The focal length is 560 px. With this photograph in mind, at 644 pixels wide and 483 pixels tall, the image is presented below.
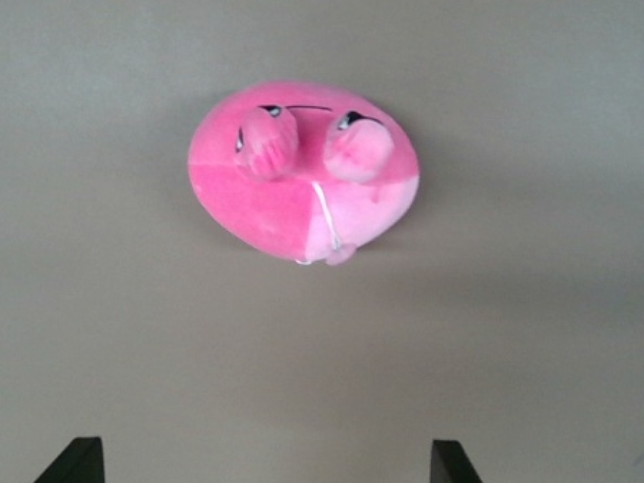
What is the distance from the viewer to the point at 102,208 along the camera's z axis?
554mm

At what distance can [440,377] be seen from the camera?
0.586 meters

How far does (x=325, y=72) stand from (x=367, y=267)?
0.631 ft

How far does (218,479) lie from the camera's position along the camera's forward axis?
24.21 inches

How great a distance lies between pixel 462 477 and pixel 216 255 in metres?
0.459

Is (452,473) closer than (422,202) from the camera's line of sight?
Yes

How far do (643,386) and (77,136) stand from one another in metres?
0.633

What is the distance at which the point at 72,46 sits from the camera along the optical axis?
52.3 cm

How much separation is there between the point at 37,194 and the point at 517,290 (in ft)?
1.624

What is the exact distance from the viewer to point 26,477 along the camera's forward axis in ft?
2.031

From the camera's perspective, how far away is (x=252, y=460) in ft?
1.999

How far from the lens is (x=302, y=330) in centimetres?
57.7

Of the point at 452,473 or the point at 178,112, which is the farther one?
the point at 178,112

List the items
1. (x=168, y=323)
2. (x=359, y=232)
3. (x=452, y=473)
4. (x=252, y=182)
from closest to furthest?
1. (x=452, y=473)
2. (x=252, y=182)
3. (x=359, y=232)
4. (x=168, y=323)

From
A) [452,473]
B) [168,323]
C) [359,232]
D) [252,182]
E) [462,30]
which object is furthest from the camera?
[168,323]

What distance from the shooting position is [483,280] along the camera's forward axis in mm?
564

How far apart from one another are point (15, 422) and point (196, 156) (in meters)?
0.399

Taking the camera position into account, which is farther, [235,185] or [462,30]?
[462,30]

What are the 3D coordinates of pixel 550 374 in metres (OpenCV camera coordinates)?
(0.239, 0.140, 0.584)

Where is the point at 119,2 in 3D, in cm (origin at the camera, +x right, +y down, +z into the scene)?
(-18.8, -22.2, 51.5)

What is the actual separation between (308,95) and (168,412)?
0.383 metres

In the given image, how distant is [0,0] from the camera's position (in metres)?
0.515

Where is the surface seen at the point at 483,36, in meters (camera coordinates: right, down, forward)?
(0.147, -0.187, 0.517)
